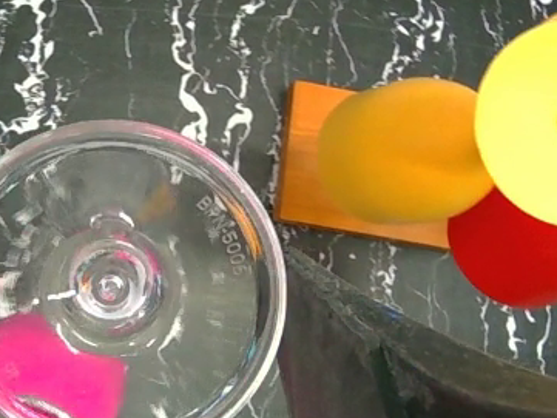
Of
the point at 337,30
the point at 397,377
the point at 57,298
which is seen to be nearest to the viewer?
the point at 397,377

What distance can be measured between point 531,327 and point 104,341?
567 mm

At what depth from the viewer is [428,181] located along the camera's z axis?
343 mm

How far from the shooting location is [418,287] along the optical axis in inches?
24.10

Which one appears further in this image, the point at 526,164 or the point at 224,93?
the point at 224,93

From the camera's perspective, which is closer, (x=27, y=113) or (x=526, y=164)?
(x=526, y=164)

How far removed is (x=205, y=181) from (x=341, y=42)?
0.510m

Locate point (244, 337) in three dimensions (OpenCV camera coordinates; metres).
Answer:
(-0.007, 0.026, 0.139)

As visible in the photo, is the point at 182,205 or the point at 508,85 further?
the point at 508,85

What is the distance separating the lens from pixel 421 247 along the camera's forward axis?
2.024 ft

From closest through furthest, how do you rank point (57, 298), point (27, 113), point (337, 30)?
point (57, 298) < point (27, 113) < point (337, 30)

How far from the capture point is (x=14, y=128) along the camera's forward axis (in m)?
0.512

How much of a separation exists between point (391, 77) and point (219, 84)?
6.25 inches

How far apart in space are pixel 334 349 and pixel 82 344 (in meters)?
0.055

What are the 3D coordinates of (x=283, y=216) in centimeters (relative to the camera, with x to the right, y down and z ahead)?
(0.1, 0.6, 56.0)

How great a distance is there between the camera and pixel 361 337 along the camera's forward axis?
0.099 m

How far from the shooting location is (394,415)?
0.089m

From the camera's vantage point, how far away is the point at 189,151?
136mm

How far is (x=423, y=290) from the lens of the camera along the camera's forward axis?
0.613 m

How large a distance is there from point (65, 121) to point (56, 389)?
1.412ft

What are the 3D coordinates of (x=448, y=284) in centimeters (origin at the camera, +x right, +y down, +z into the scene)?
(14.0, 6.4, 62.2)

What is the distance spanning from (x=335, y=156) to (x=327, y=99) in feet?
0.673

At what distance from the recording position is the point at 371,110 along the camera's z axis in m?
0.365
